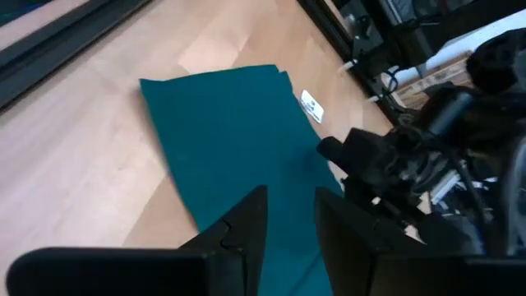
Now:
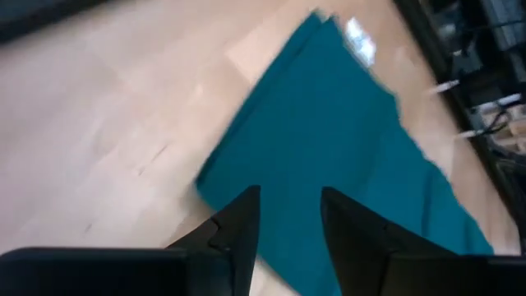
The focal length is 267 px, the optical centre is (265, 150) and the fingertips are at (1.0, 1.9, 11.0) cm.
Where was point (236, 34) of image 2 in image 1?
[184, 47]
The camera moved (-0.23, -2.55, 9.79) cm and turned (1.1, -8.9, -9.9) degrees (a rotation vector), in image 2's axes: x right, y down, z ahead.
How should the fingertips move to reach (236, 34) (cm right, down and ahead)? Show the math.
Match in image 1: (184, 47)
Lens distortion: small, but the point shifts too little to triangulate reliably
Estimated depth ≈ 18.4 cm
Right of the camera = (x - centre x) × depth / focal length = (236 - 265) × 18.4 / 267 = -2.0 cm
Down from the camera = (y - centre y) × depth / focal length = (34 - 150) × 18.4 / 267 = -8.0 cm
From the fingertips = (right, down, depth) - fingertips = (-2.0, -8.0, 18.4) - (1.0, 1.9, 11.0) = (-3.0, -9.9, 7.4) cm
Between the fingers? no
